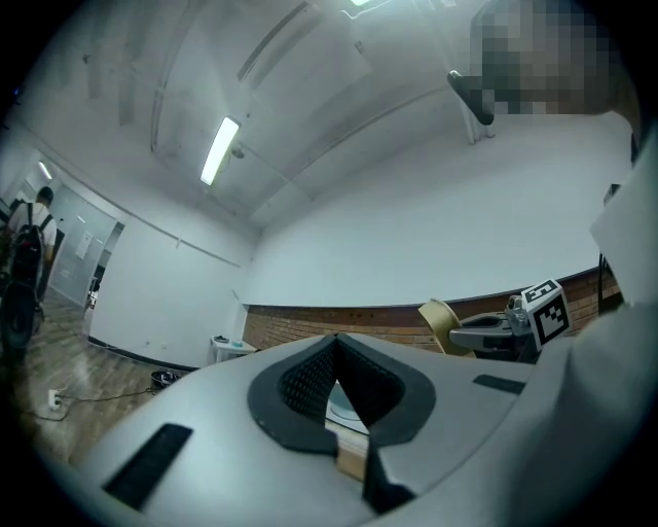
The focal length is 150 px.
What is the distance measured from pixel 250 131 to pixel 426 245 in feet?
8.213

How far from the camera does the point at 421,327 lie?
3.045 feet

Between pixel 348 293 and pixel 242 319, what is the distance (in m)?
2.378

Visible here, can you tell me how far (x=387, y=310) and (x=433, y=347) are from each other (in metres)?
0.430

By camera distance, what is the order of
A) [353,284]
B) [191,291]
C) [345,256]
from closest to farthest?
[353,284], [345,256], [191,291]

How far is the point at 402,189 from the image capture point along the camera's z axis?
133.2cm

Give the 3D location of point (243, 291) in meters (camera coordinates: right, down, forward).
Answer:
(-1.681, 0.602, 2.781)

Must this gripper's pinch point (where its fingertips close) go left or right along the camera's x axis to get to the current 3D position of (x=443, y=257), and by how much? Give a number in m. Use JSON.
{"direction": "right", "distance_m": 0.752}

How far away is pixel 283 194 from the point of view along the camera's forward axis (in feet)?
7.992

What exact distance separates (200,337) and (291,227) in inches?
95.75

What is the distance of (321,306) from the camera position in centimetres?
142.8

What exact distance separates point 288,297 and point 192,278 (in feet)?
6.105

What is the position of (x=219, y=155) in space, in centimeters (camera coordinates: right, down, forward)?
(-139.2, -133.5, 150.4)

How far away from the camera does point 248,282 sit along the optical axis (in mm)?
2839

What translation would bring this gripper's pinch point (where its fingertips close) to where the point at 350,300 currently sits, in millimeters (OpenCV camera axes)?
(163, 269, 1143)

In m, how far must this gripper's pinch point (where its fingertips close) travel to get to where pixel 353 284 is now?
1.211

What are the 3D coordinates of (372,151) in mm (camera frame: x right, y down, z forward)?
(534, -1346, 1649)

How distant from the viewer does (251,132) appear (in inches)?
64.29

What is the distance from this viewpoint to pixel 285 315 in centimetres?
195.0

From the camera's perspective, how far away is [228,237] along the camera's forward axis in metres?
2.753

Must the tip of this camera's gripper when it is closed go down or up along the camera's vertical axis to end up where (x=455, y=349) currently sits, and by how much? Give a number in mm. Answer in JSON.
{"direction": "down", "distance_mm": 100}

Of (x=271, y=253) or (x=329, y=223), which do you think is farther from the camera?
(x=271, y=253)

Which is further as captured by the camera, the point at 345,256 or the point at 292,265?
the point at 292,265

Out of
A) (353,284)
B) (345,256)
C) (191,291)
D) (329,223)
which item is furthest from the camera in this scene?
(191,291)

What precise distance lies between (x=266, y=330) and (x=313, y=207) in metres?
1.982

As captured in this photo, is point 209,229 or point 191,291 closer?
point 191,291

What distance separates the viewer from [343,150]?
5.559 ft
